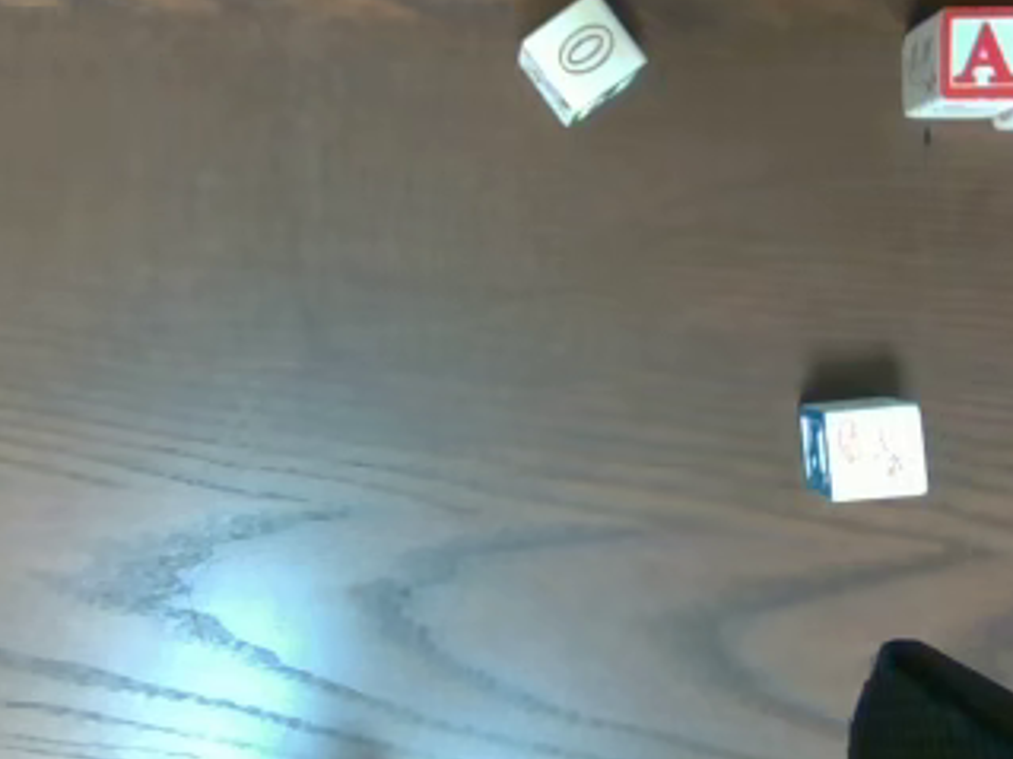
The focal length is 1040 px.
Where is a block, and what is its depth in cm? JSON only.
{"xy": [585, 58], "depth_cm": 34.3}
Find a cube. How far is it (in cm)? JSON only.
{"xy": [858, 433], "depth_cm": 33.5}
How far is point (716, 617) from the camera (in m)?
0.370
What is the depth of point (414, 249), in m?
0.379
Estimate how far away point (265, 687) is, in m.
0.386
